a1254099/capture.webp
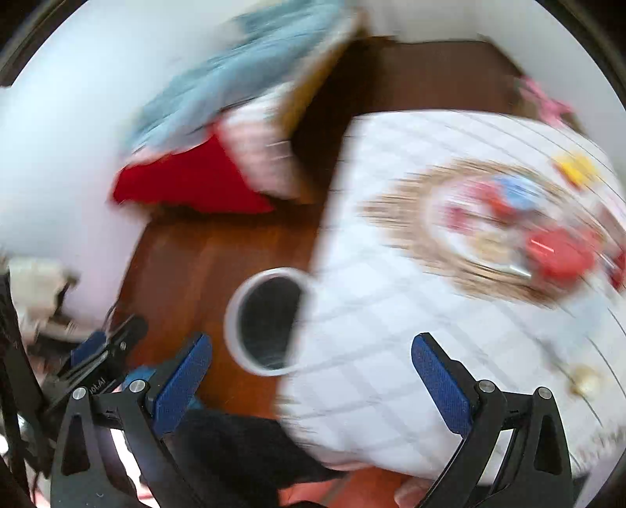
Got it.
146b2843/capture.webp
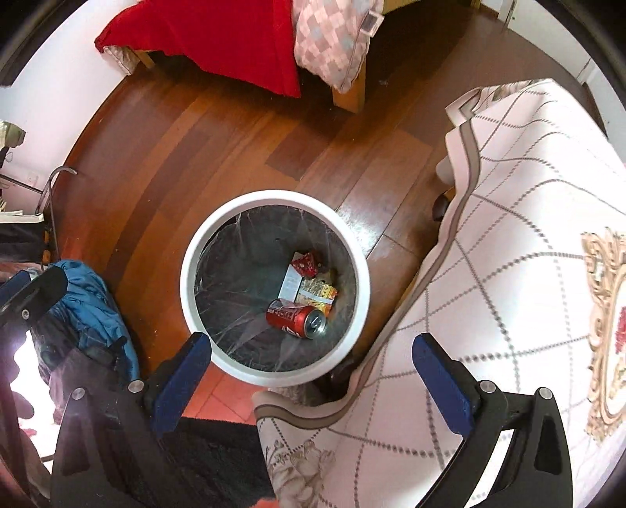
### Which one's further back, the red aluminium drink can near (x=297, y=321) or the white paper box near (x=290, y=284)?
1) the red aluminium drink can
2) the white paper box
2

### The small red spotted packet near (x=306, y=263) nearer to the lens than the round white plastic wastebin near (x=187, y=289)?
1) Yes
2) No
2

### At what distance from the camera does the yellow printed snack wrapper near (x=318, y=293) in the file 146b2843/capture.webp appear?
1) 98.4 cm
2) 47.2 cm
2

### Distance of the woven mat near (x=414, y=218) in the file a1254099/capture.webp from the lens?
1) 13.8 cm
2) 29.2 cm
2

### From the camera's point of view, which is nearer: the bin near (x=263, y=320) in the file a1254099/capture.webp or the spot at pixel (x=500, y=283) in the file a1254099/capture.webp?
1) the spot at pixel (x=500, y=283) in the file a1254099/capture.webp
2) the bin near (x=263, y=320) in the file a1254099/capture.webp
1

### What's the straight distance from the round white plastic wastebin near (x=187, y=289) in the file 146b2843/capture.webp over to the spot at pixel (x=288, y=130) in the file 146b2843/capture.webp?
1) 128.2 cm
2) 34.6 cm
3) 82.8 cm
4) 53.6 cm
4

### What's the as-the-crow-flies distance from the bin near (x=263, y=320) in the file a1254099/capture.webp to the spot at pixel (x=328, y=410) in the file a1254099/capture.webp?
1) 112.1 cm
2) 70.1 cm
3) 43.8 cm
3

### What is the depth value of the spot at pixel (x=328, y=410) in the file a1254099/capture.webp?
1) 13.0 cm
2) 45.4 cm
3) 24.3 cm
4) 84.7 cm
3

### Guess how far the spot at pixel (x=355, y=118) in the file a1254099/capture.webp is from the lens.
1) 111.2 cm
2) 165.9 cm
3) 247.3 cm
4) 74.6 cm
1

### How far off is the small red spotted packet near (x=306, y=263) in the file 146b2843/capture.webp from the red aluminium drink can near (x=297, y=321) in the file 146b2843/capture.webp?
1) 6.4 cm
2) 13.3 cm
2

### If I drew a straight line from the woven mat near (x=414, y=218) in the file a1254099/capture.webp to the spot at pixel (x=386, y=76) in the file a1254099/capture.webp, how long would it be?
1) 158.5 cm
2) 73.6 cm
1

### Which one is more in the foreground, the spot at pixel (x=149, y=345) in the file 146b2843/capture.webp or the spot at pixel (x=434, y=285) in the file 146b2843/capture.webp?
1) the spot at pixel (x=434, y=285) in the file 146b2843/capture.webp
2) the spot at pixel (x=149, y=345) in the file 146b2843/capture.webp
1

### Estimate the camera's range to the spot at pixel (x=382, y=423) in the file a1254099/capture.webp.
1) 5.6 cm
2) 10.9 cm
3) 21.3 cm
3

